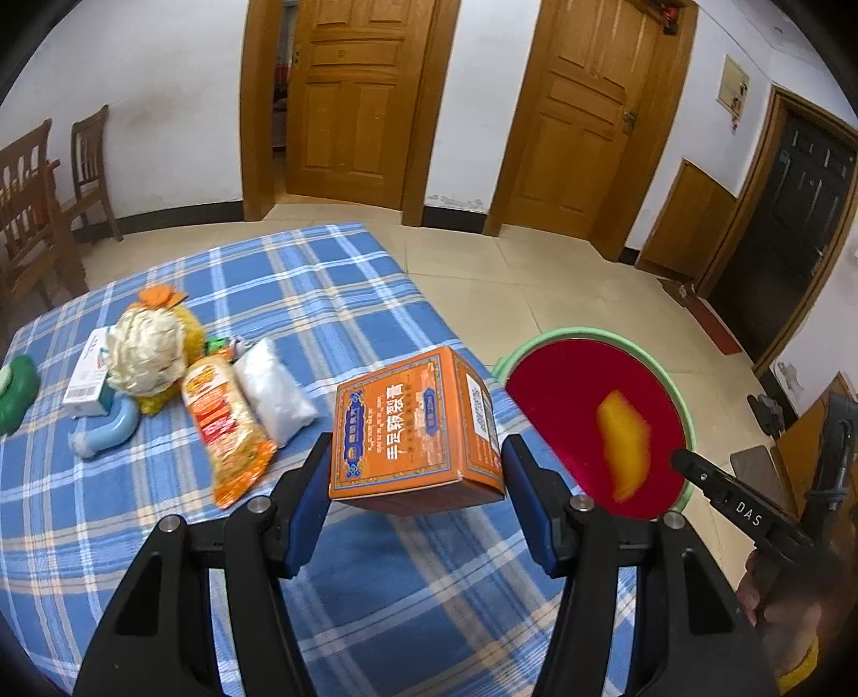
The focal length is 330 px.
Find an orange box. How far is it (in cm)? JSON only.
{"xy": [413, 423], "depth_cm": 9.9}
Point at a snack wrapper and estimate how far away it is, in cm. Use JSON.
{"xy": [224, 429], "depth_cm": 16.4}
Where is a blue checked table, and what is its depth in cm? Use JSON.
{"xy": [375, 600], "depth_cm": 13.3}
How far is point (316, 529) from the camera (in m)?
0.083
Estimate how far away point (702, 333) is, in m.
1.554
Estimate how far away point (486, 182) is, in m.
1.537
